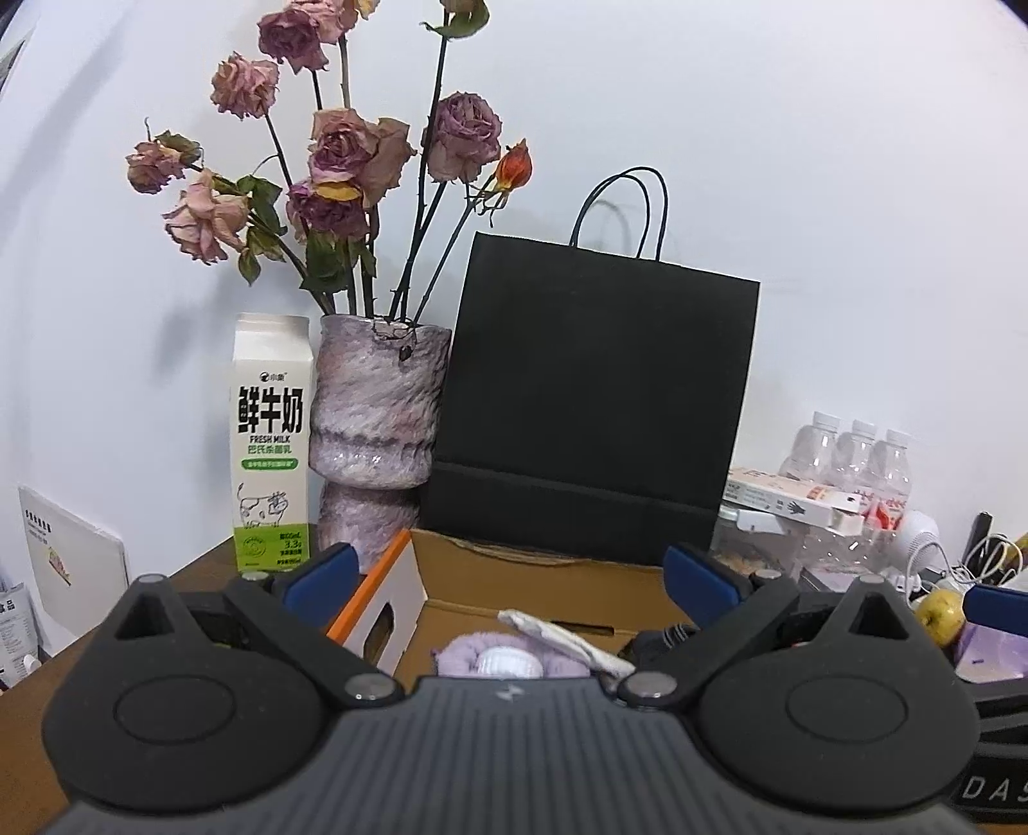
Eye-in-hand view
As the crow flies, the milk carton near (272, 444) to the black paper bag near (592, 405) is 274 millimeters.
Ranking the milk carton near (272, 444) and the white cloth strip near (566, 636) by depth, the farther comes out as the milk carton.
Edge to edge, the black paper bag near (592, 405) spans 251 millimeters.
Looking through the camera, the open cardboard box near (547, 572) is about 388 millimeters away.
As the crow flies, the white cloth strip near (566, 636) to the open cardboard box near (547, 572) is 130 millimeters.
